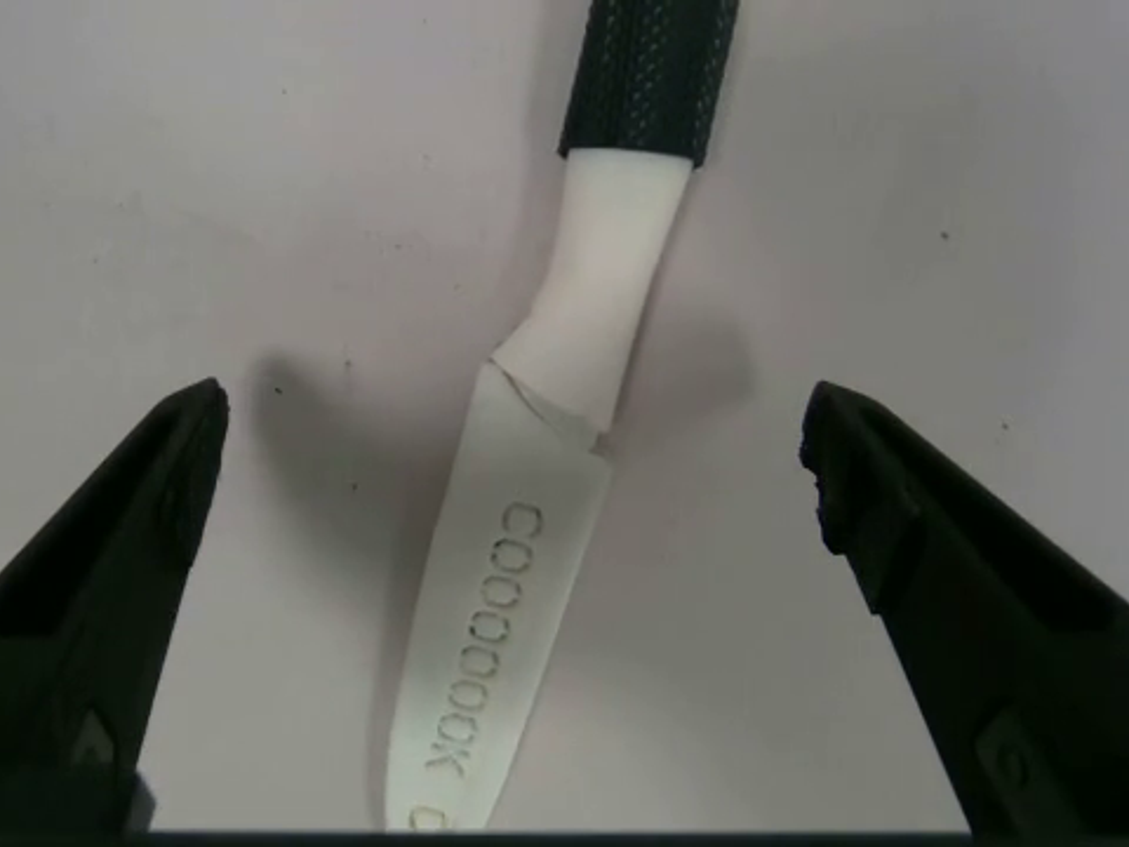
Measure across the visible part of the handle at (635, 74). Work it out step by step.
Physical size ≈ 2.2 cm
Edge pixels: (578, 61), (718, 93)
Size in pixels = √((718 - 578)² + (93 - 61)²) = 144 px
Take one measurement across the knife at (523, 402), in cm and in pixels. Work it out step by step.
Physical size ≈ 2.3 cm
Edge pixels: (476, 389), (607, 427)
Size in pixels = √((607 - 476)² + (427 - 389)²) = 136 px
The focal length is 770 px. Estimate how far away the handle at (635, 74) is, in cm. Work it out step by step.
Distance = focal length × physical size / size in pixels = 770 × 2.2 / 144 = 11.8 cm
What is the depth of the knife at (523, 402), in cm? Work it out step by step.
Distance = focal length × physical size / size in pixels = 770 × 2.3 / 136 = 13.0 cm
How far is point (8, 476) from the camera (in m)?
0.138
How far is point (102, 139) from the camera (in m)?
0.128
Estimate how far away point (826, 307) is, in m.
0.130
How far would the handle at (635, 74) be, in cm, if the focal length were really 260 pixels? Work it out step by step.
Distance = focal length × physical size / size in pixels = 260 × 2.2 / 144 = 4.0 cm
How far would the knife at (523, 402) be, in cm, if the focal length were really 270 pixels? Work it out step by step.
Distance = focal length × physical size / size in pixels = 270 × 2.3 / 136 = 4.6 cm
